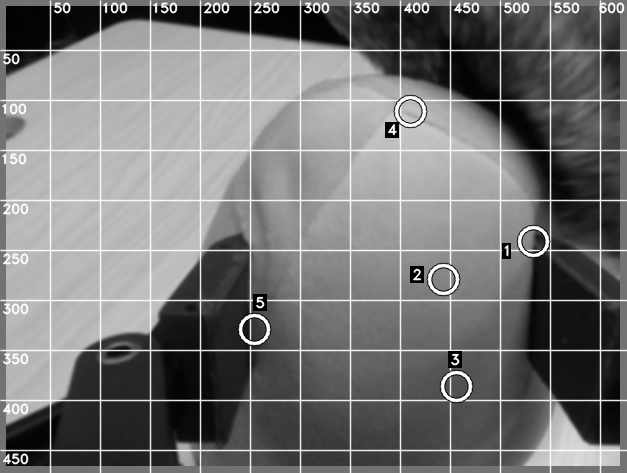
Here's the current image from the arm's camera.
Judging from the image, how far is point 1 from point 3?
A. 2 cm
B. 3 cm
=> B
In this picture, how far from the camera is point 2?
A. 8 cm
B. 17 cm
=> A
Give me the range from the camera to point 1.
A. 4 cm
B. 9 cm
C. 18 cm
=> B
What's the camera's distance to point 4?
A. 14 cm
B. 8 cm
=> B
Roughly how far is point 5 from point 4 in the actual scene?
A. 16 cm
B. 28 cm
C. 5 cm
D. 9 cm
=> C
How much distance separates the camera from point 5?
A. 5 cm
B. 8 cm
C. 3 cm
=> B
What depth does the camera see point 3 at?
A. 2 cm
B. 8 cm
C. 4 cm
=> B
